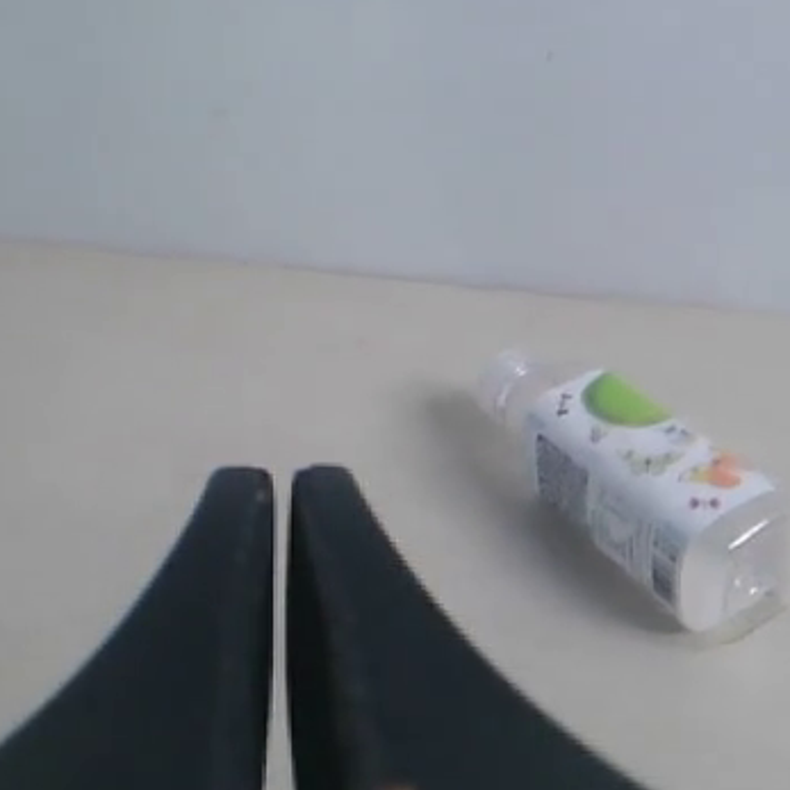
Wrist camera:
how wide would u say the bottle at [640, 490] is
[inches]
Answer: Something like 2.8 in.
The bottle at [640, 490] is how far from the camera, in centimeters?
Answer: 49.6 cm from the camera.
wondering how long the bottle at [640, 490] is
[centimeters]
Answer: I'd guess 17.5 cm.
